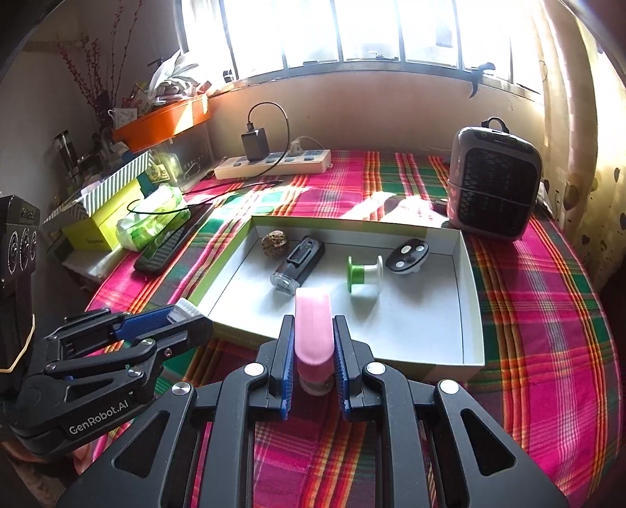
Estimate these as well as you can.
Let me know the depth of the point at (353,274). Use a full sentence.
In this image, the depth of the point at (353,274) is roughly 20.7cm.

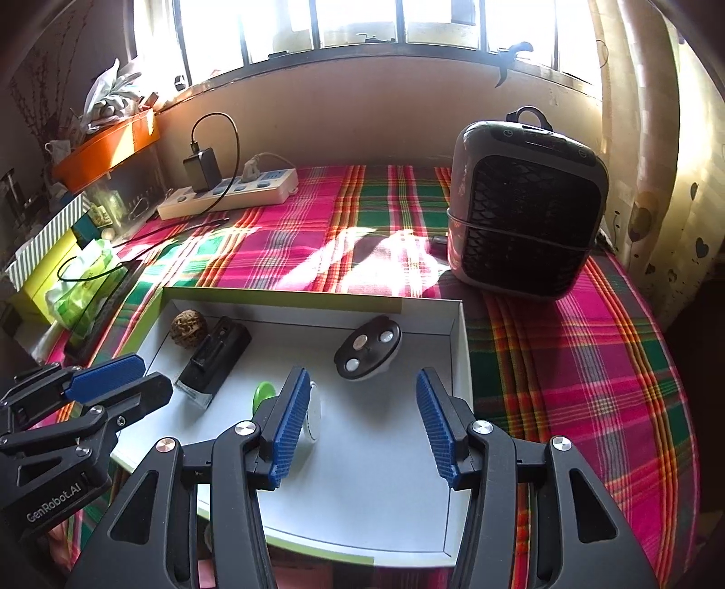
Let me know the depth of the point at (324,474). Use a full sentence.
In this image, the depth of the point at (324,474) is roughly 13.2cm.

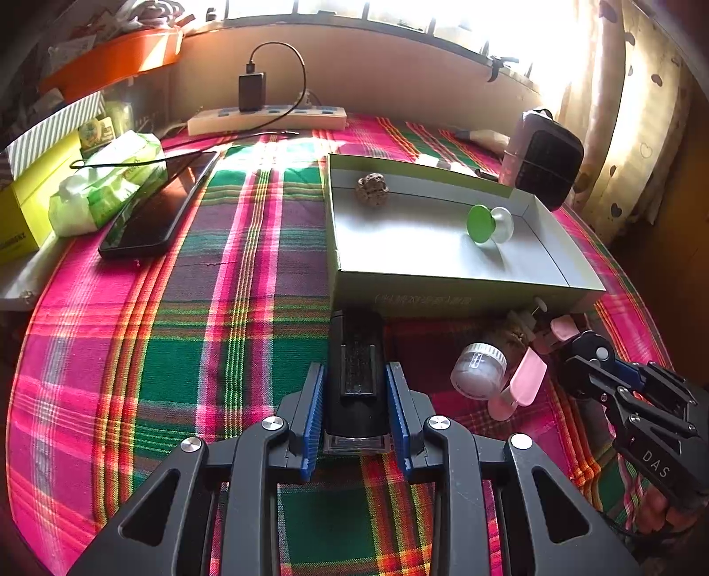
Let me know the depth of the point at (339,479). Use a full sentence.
In this image, the depth of the point at (339,479) is roughly 10.1cm.

